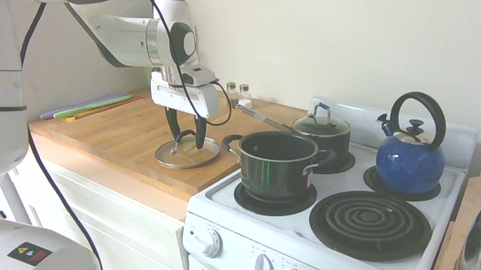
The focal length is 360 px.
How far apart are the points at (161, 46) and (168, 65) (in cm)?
4.4
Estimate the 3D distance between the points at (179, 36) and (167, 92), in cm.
21.1
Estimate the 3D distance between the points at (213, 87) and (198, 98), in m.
0.043
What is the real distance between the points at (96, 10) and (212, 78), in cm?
31.4
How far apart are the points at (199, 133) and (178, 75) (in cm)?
15.1
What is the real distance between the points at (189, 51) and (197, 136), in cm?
22.6
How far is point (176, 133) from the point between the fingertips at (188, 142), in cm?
4.3
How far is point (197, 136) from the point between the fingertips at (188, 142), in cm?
5.8
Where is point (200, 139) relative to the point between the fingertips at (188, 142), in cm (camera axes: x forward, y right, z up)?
-4.2, 4.2, 0.6
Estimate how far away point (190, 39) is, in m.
0.756
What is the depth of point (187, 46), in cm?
74.3
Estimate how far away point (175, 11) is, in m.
0.747
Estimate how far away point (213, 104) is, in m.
0.847
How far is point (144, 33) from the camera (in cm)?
69.9
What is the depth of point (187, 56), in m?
0.743
